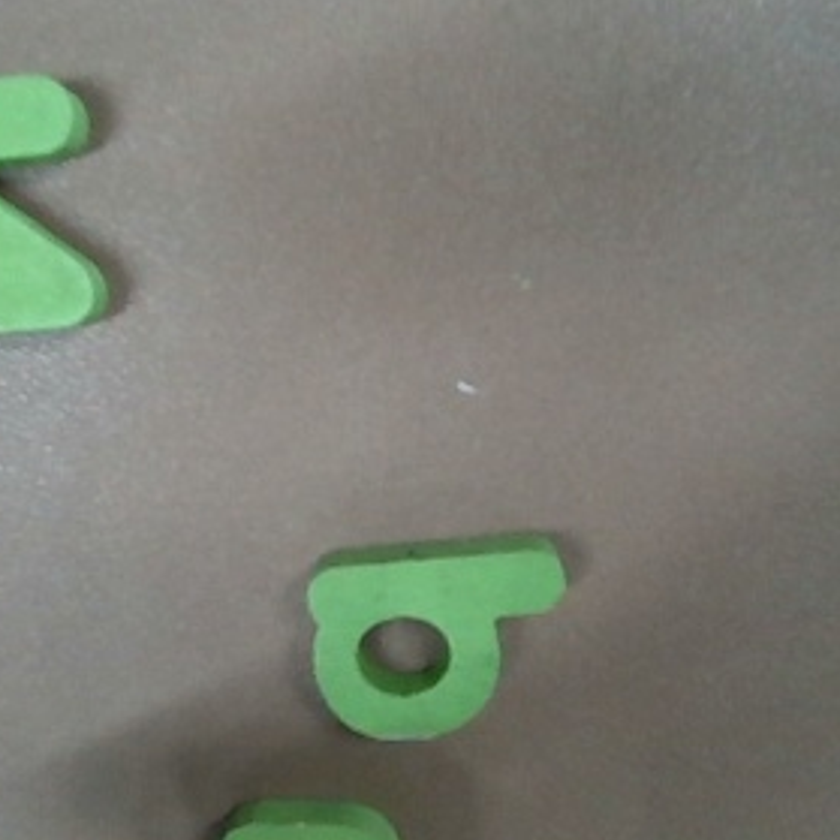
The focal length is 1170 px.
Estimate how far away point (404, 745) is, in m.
0.161
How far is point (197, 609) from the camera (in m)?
0.157
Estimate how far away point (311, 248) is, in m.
0.147
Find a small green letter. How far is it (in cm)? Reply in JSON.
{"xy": [459, 588], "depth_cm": 14.7}
